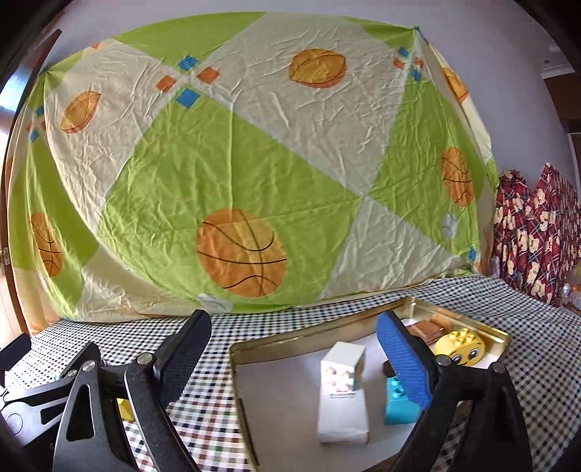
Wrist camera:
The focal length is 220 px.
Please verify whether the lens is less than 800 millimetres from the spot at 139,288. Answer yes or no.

Yes.

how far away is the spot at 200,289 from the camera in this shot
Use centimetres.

38.1 centimetres.

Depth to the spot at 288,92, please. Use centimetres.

35.6 centimetres.

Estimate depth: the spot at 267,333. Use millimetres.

356 millimetres.

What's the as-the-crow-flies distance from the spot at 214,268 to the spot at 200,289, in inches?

2.1 inches.

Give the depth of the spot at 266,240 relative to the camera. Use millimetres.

386 millimetres.

